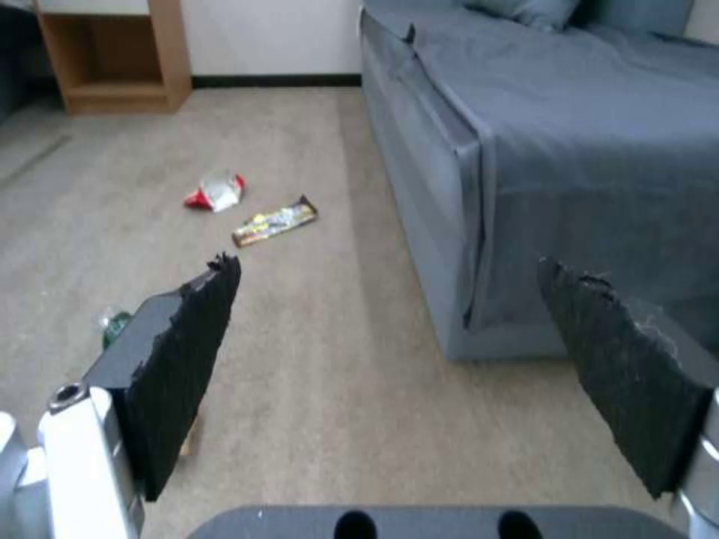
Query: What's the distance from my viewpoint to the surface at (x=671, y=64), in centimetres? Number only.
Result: 70.6
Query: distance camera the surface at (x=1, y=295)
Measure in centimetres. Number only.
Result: 70.3
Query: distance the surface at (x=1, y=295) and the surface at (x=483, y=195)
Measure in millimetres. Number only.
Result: 890
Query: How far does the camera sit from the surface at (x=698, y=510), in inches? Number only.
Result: 2.7
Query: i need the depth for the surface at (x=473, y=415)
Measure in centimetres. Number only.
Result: 54.1
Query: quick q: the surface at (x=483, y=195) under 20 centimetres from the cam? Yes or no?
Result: No
